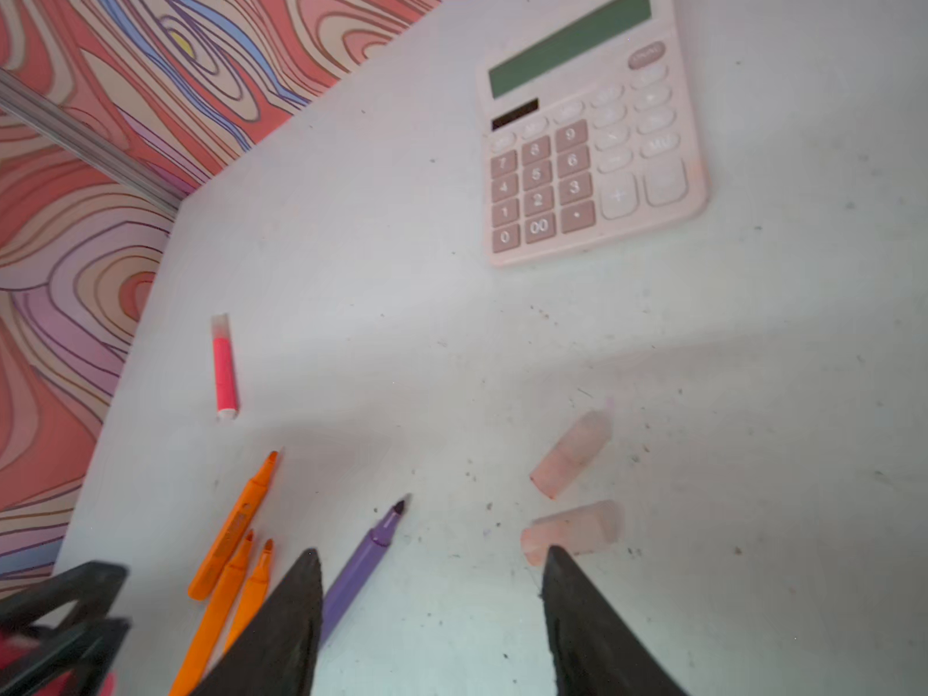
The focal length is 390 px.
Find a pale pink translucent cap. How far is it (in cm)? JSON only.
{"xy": [581, 443], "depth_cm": 18.9}
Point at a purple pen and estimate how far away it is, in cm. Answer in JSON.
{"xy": [368, 554], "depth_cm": 22.4}
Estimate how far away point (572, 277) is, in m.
0.225
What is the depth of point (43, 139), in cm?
60.6
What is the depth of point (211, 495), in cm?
35.0
